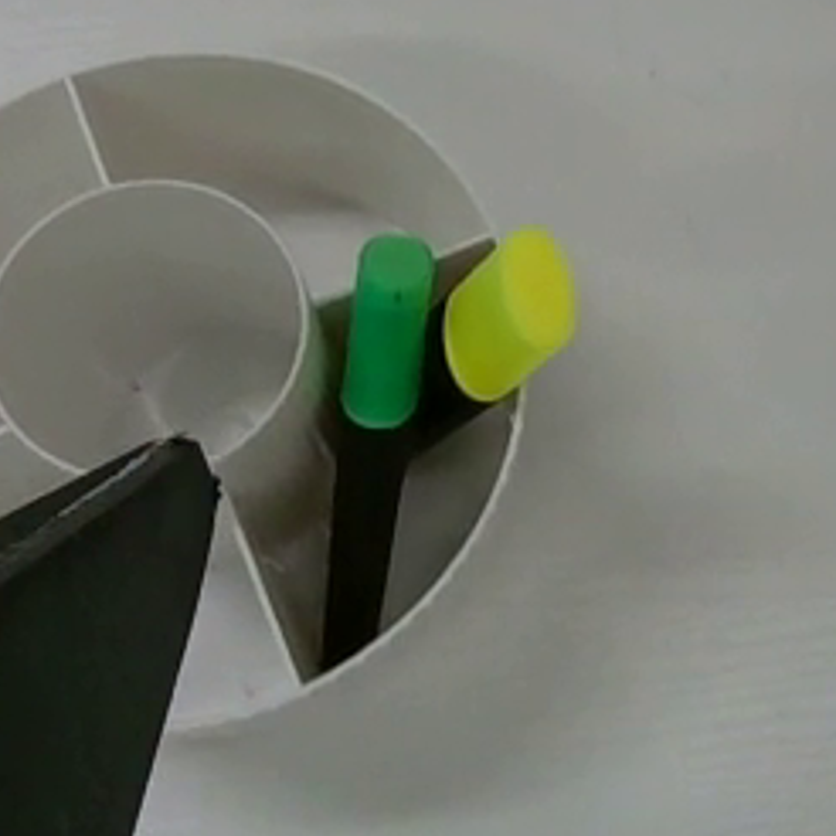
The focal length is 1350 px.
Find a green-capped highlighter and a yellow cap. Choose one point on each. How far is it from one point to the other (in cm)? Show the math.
Green-capped highlighter: at (392, 293), depth: about 26.3 cm
Yellow cap: at (514, 310), depth: about 25.3 cm
Difference across the image: about 2.5 cm
Depth difference = 26.3 - 25.3 = 1.0 cm
Distance = sqrt(difference across the image^2 + depth difference^2) = sqrt(2.5^2 + 1.0^2) = 2.7 cm
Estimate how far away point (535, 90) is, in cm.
41.2
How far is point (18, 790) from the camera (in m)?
0.104
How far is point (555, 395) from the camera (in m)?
0.379
